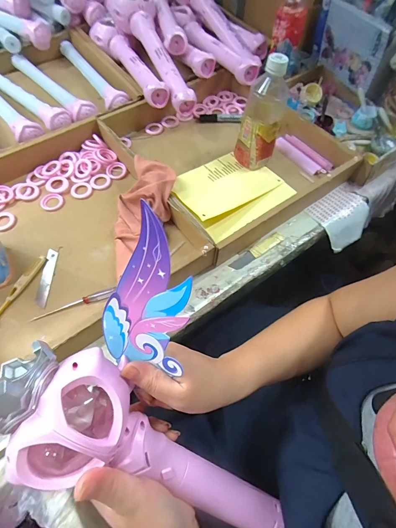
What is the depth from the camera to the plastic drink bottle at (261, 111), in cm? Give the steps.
Edges: (281, 53), (248, 169)
Physical size across the view ≈ 21.5 cm
Apparent size = √((281 - 248)² + (169 - 53)²) = 121 px
Focal length ≈ 300 px
Depth = focal length × physical size / apparent size = 300 × 21.5 / 121 = 53.3 cm
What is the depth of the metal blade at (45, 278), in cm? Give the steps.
Edges: (54, 249), (39, 306)
Physical size across the view ≈ 9.1 cm
Apparent size = √((54 - 39)² + (306 - 249)²) = 59 px
Depth = focal length × physical size / apparent size = 300 × 9.1 / 59 = 46.3 cm
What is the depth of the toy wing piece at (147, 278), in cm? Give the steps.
Edges: (145, 201), (125, 363)
Physical size across the view ≈ 12.3 cm
Apparent size = √((145 - 125)² + (363 - 201)²) = 163 px
Depth = focal length × physical size / apparent size = 300 × 12.3 / 163 = 22.6 cm
